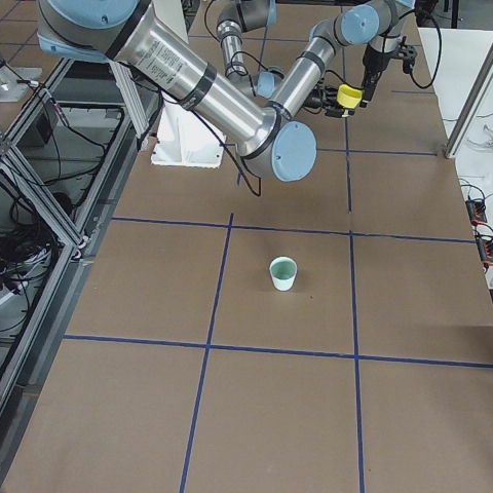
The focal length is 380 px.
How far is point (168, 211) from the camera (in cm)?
129.9
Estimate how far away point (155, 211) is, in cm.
129.6
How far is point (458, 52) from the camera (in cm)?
207.3
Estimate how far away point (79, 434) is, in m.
0.902
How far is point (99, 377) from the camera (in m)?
0.978
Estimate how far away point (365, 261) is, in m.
1.182
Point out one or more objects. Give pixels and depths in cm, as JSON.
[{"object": "orange black connector strip", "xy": [487, 247], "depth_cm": 128.3}]
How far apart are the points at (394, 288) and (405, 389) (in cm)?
29.1
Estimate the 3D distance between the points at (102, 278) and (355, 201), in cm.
85.5
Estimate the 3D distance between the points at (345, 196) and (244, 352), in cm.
64.5
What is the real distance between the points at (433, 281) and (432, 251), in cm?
11.3
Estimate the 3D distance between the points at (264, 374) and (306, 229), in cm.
48.6
